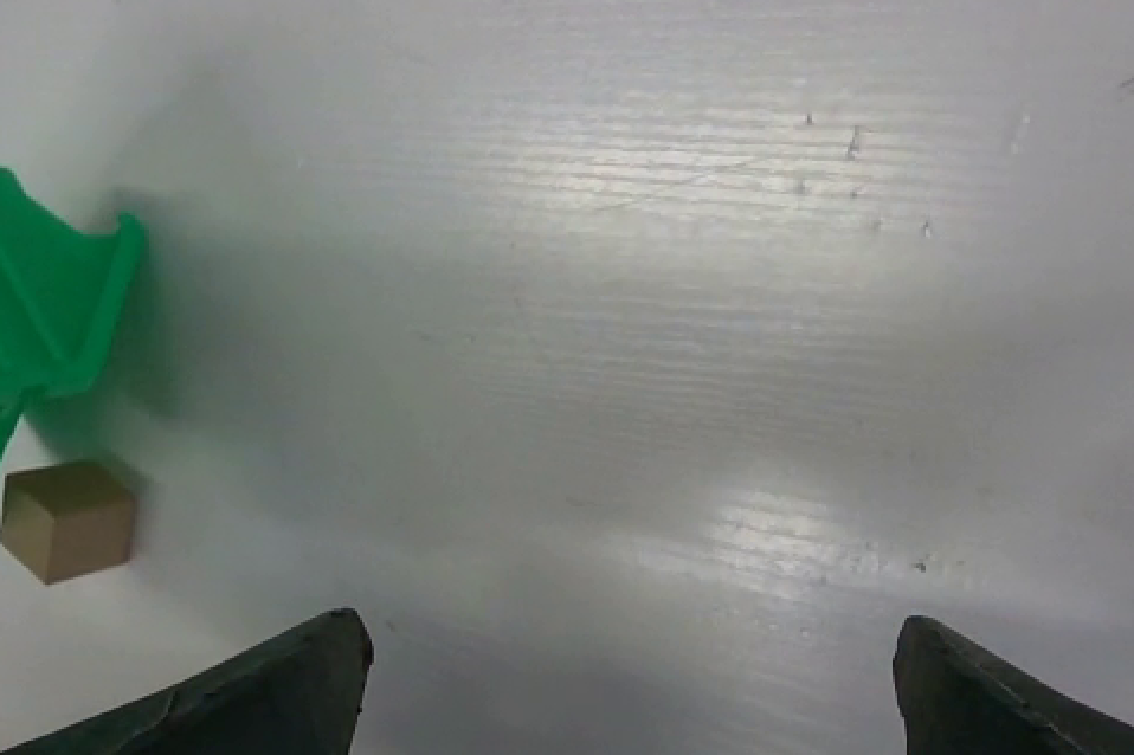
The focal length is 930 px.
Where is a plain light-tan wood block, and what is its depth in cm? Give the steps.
Position in the image: (67, 524)
Edges: (1, 534), (138, 507)
Apparent span = √((138 - 1)² + (534 - 507)²) = 140 px
Real span ≈ 4.7 cm
Depth = focal length · real span / apparent span = 930 · 4.7 / 140 = 31.2 cm
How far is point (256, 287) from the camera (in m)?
0.28
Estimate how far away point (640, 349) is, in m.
0.22
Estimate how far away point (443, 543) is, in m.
0.27
